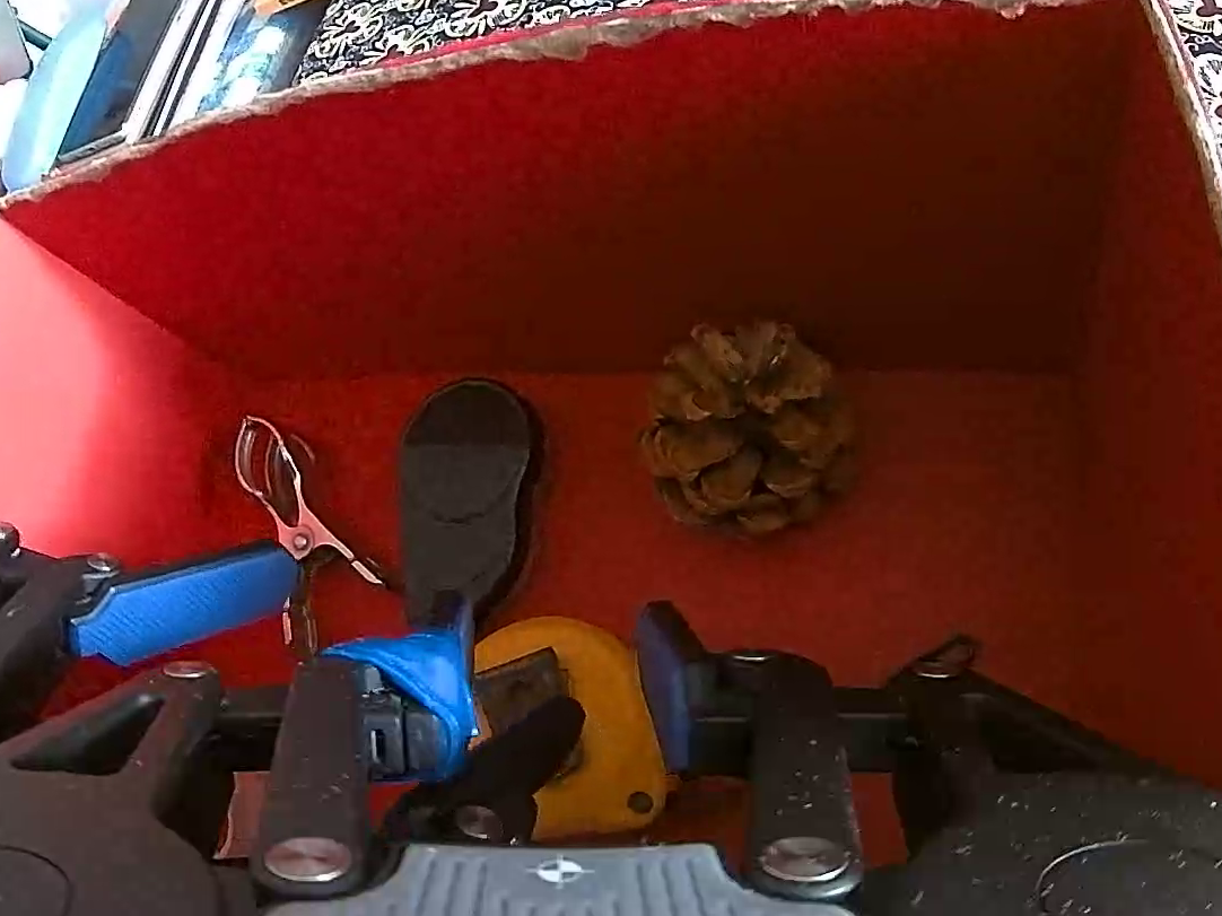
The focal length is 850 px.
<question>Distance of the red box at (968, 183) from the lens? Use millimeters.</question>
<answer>The red box at (968, 183) sits about 134 millimeters away.</answer>
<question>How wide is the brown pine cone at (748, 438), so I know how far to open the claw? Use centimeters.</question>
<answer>It's about 4.9 centimeters across.</answer>
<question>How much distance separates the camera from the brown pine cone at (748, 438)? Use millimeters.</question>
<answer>It's about 182 millimeters away.</answer>
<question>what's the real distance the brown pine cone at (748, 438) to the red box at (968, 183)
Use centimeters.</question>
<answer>roughly 7.4 centimeters</answer>
